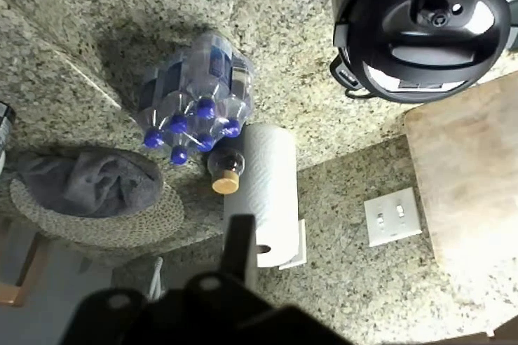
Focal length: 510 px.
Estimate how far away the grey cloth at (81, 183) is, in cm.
106.1
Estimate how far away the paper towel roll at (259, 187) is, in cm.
115.6
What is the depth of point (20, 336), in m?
1.55
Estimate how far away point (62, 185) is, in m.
1.04
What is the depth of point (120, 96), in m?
0.95
